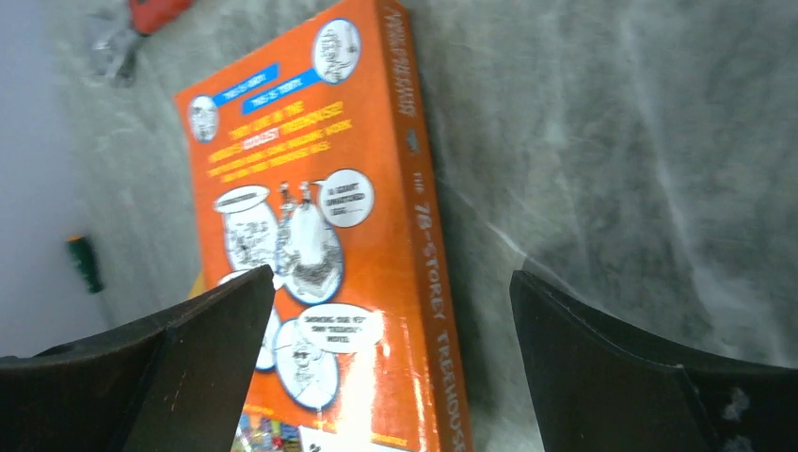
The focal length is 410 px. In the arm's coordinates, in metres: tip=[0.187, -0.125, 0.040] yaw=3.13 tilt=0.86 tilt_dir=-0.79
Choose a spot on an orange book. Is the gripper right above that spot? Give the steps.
Orange book: pixel (303, 118)
Going straight down, the gripper lands at: (390, 275)
Gap right in the image: about -0.046 m
Gap up in the image: about 0.054 m
Image right, in the arm's axes = (cos(yaw), sin(yaw)) = (cos(3.13), sin(3.13)) = (-1.000, 0.012)
Image up, in the arm's axes = (-sin(yaw), cos(yaw)) = (-0.012, -1.000)
Move = gap right * image right + gap up * image up = -0.046 * (-1.000, 0.012) + 0.054 * (-0.012, -1.000) = (0.045, -0.055) m
Goal = tip + move = (0.187, -0.125) + (0.045, -0.055) = (0.232, -0.180) m
Distance to move = sqrt(0.045^2 + (-0.055)^2) = 0.071 m
Lined up (within 0.02 m)? 0.071 >= 0.02, so no
